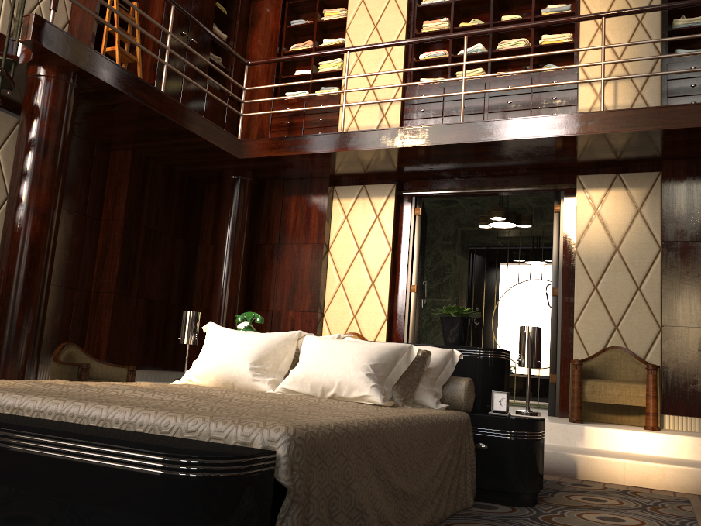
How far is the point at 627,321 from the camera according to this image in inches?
200

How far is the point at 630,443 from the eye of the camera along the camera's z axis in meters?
4.27

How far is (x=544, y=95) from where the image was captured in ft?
18.6

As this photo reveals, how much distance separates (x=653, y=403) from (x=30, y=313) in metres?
3.89

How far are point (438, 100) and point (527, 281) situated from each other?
2.34 metres

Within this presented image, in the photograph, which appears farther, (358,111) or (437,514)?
(358,111)

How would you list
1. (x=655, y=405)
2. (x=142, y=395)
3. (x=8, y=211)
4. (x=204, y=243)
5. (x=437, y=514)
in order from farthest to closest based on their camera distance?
(x=204, y=243)
(x=655, y=405)
(x=8, y=211)
(x=437, y=514)
(x=142, y=395)

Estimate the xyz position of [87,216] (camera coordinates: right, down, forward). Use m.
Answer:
(-2.17, -0.38, 5.62)

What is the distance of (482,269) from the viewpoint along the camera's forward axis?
7.52 m

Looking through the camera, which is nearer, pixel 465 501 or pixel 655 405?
pixel 465 501

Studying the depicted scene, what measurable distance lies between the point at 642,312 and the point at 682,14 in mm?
2539

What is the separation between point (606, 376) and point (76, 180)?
4328 millimetres

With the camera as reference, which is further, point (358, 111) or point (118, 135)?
point (358, 111)

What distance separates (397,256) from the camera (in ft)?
19.8

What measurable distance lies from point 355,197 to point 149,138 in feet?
6.04

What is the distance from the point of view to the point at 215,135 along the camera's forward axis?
18.0 ft

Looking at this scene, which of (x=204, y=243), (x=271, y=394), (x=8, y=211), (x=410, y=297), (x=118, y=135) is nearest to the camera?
(x=271, y=394)

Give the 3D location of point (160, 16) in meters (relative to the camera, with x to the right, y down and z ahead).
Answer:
(-1.62, -2.11, 5.82)

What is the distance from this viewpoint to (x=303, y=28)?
6.92 metres

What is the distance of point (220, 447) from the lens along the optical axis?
144cm

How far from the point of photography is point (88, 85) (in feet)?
14.5

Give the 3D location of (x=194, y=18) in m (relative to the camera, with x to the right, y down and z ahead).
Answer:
(-1.20, -1.89, 5.26)

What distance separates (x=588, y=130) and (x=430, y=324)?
10.3 ft
